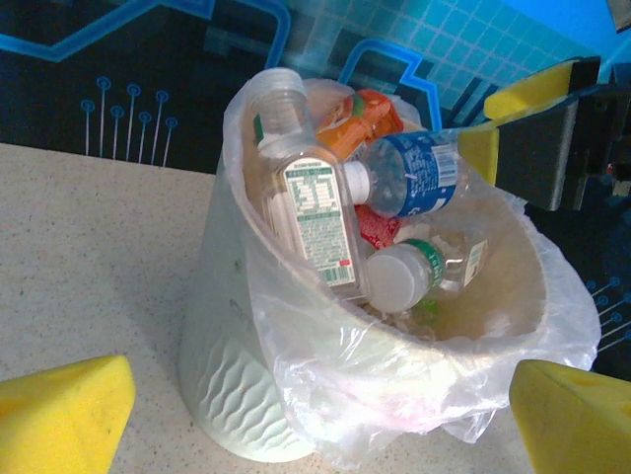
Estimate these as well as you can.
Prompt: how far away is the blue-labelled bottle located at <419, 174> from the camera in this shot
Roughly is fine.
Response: 0.27 meters

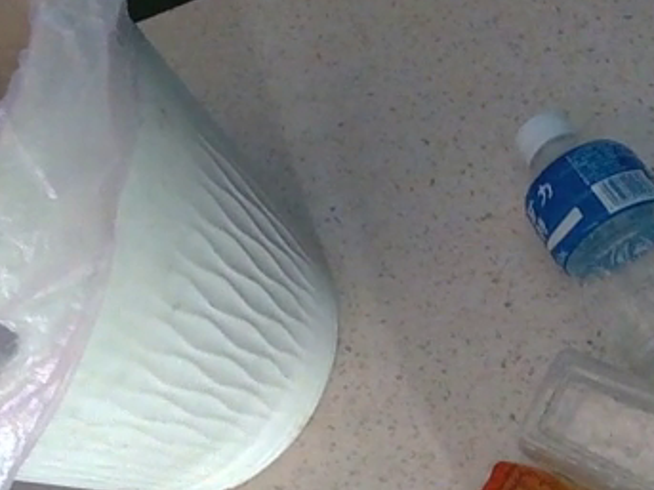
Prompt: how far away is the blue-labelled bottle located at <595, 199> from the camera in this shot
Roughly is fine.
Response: 0.39 meters

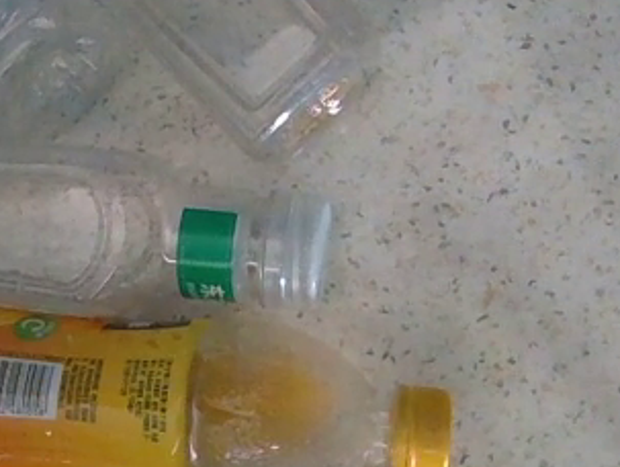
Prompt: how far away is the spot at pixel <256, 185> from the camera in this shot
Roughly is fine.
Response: 0.31 meters

